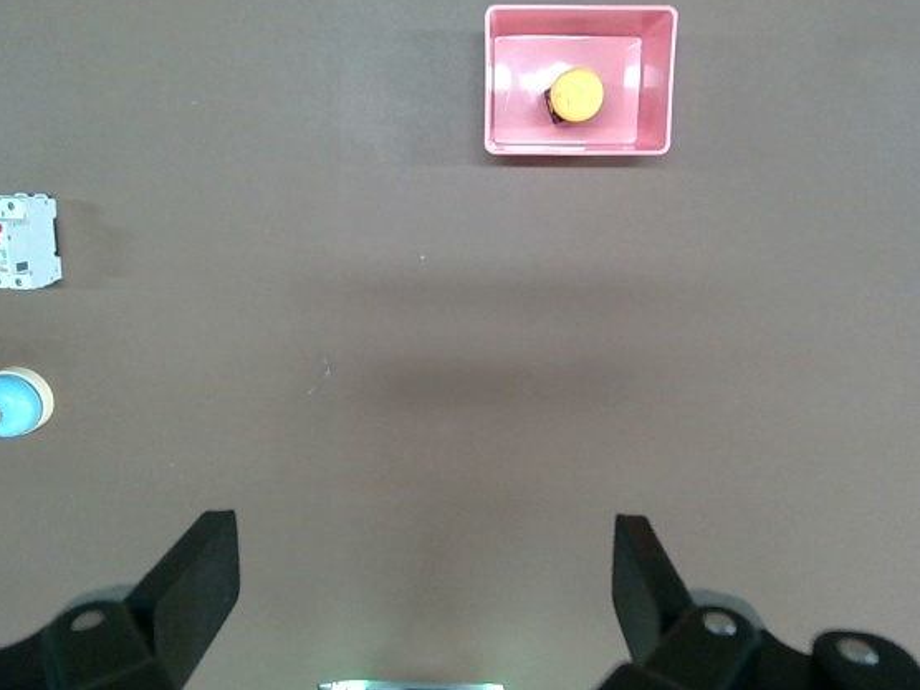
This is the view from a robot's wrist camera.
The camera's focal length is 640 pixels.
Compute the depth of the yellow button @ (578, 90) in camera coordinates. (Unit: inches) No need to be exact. Close to 19 in.
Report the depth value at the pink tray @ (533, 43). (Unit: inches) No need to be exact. Estimated at 21 in.
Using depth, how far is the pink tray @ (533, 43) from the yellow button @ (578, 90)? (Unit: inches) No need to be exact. roughly 4 in
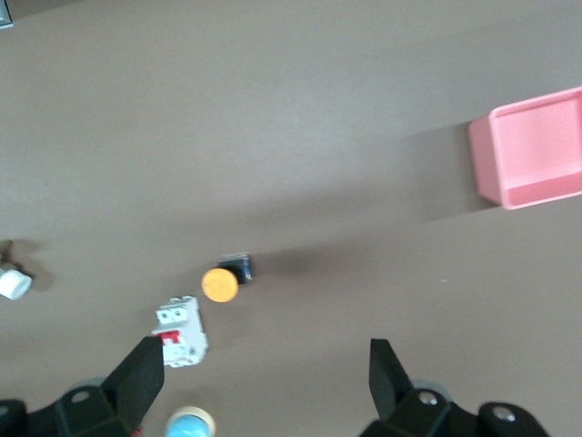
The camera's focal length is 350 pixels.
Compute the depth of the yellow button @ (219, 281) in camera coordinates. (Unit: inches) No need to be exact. Close to 15 in.
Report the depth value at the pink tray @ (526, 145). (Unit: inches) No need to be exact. Estimated at 17 in.
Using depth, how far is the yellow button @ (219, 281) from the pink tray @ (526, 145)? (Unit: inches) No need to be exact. roughly 16 in
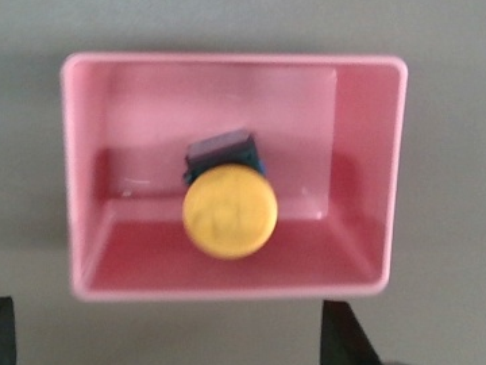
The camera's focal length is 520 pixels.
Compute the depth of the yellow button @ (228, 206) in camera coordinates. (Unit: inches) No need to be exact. Close to 8 in.
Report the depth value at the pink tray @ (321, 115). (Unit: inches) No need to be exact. Estimated at 12 in.
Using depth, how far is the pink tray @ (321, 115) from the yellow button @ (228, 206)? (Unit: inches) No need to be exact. roughly 4 in
